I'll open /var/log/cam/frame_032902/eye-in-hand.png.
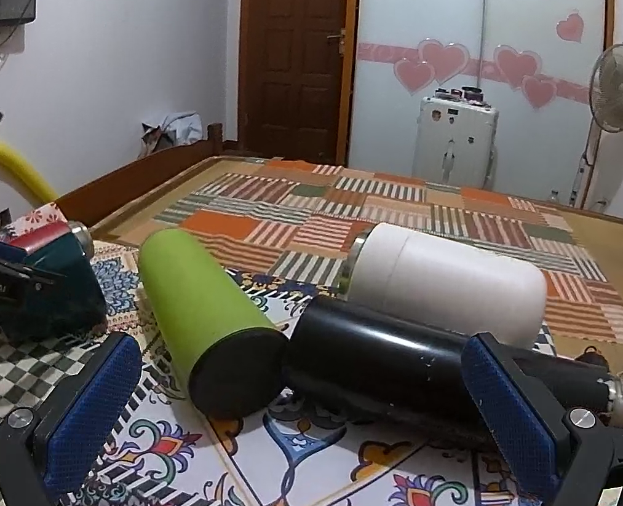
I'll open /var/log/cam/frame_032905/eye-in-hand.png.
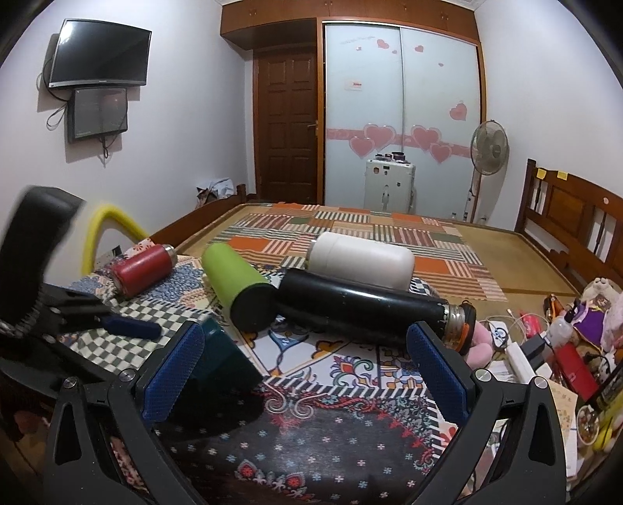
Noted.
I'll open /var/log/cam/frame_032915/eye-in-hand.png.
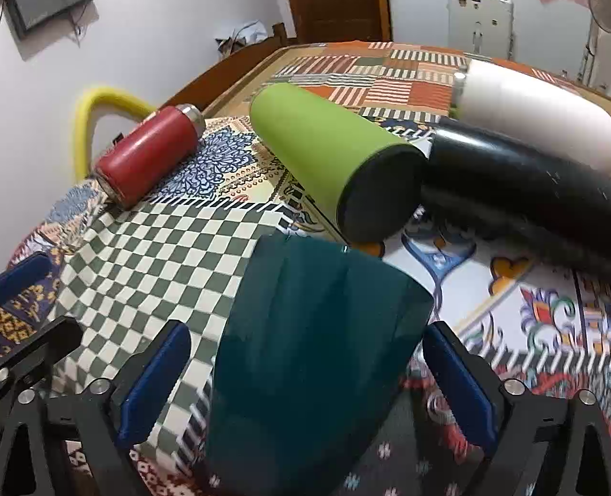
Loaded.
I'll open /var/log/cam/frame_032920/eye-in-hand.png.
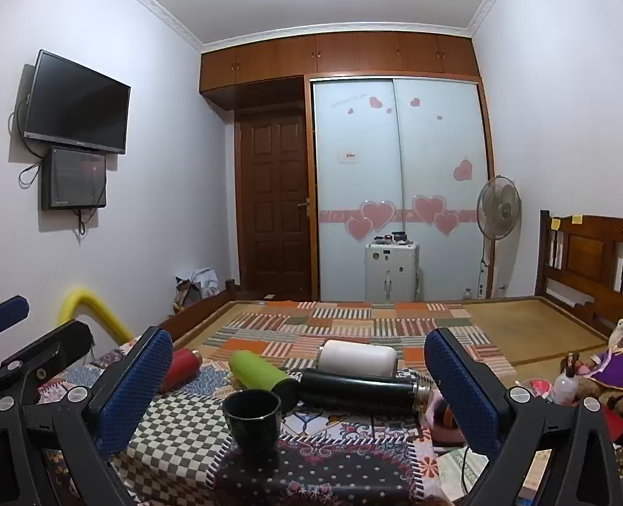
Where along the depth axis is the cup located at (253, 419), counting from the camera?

Around 30.1 centimetres

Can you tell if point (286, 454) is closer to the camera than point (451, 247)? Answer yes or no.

Yes

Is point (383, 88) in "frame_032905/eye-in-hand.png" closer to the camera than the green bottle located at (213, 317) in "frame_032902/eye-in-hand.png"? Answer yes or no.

No

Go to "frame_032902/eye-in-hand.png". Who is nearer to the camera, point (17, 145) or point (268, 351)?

Point (268, 351)

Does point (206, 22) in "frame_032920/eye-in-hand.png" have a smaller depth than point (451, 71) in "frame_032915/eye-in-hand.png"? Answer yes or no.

No

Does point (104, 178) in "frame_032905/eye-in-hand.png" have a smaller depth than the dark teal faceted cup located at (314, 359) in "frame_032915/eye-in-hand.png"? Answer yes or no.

No

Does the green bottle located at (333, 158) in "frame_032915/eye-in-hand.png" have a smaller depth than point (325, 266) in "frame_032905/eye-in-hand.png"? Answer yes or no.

Yes

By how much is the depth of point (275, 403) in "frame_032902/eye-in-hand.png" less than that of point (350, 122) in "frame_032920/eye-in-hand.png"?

207.0 centimetres

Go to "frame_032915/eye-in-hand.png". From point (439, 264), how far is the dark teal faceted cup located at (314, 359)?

Around 11.3 centimetres

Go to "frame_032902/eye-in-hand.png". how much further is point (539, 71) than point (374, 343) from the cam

Around 145.2 centimetres

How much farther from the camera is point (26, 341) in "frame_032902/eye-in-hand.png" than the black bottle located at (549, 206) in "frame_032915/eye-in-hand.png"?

12.0 centimetres

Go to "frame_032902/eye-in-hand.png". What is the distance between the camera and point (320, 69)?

Around 249.0 centimetres

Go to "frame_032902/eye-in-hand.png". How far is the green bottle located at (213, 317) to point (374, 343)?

Around 8.6 centimetres

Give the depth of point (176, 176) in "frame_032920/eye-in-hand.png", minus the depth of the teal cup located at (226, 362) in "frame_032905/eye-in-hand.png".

197.9 centimetres

